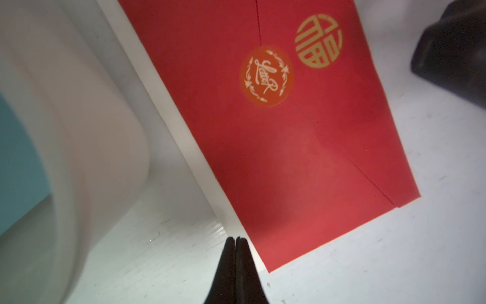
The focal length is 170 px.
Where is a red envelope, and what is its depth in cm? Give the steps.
Location: (307, 159)
Edges: (194, 136), (368, 49)
Apparent size = √((368 − 194)² + (136 − 49)²) = 195 px
Actual size ≈ 11.2 cm
Distance from the camera = focal length × actual size ÷ apparent size = 170 × 11.2 ÷ 195 = 9.8 cm
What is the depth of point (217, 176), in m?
0.109
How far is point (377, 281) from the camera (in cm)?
12.4
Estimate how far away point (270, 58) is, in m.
0.097
